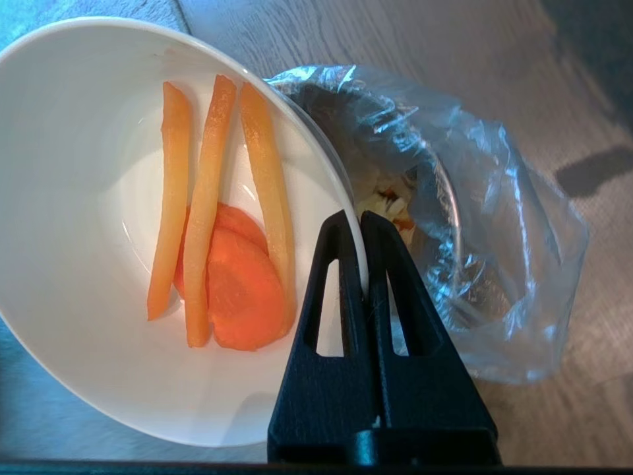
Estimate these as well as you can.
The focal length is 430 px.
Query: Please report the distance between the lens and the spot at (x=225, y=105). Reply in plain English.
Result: Looking through the camera, the spot at (x=225, y=105) is about 12.3 cm away.
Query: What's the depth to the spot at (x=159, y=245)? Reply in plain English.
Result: The distance between the lens and the spot at (x=159, y=245) is 14.4 cm.
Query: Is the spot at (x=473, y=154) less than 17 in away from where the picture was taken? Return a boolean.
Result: True
